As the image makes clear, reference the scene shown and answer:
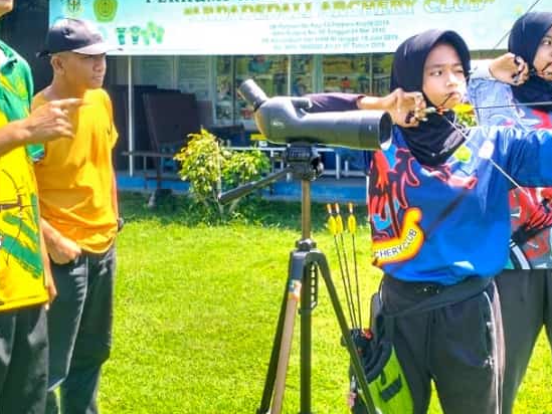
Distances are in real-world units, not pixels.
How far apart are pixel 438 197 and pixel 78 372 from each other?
2180 mm

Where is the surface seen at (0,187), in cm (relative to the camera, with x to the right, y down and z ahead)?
(-82, -6, 270)

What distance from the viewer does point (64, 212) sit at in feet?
12.3

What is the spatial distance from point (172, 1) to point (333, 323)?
21.8 ft

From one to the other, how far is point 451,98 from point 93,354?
222cm

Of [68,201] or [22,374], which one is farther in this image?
[68,201]

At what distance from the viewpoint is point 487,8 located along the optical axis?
30.1 ft

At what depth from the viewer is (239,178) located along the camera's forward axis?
10.1 metres

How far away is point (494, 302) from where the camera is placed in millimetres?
2617

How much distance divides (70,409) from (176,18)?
816 cm

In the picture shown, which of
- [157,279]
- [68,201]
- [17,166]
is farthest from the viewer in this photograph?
[157,279]

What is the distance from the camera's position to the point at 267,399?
262cm

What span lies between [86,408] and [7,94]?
177cm

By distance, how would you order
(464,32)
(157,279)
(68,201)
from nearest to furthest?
1. (68,201)
2. (157,279)
3. (464,32)

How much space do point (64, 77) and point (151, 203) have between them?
7.61m

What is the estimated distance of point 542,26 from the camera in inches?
115

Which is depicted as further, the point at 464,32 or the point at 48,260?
the point at 464,32

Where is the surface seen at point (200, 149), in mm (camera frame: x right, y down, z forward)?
(-853, -662, 10082)

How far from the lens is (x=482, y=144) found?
257cm

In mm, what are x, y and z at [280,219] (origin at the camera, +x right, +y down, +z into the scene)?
(51, 142, 9935)

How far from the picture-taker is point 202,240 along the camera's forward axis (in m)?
9.05

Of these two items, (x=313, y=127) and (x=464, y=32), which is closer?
(x=313, y=127)

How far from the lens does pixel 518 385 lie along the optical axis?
3007 millimetres
